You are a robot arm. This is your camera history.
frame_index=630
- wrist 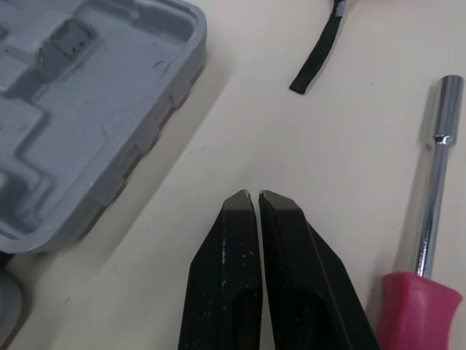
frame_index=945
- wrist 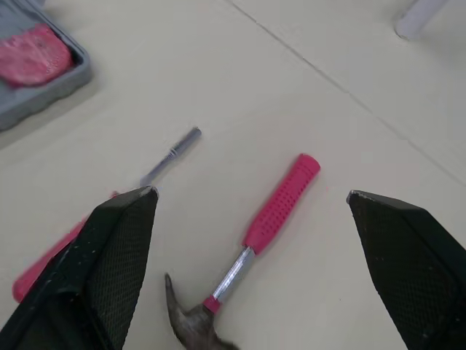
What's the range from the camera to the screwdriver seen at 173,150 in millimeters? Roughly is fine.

241 millimetres.

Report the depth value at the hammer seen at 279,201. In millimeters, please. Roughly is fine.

229 millimetres.

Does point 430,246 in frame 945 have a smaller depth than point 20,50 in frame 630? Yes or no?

Yes.

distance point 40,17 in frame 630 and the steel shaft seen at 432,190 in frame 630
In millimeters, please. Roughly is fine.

181 millimetres.

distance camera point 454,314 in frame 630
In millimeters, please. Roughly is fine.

84 millimetres.

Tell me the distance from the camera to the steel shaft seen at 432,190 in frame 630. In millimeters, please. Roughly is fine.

104 millimetres.

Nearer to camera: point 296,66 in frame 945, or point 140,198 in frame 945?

Point 140,198 in frame 945.

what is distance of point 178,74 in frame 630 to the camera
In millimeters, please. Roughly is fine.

113 millimetres.

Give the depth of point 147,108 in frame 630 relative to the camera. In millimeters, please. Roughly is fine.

106 millimetres.

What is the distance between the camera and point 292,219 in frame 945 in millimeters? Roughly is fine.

236 millimetres.

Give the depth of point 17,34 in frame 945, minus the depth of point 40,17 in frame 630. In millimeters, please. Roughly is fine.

123 millimetres.

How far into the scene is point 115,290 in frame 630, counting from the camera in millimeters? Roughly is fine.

98 millimetres.

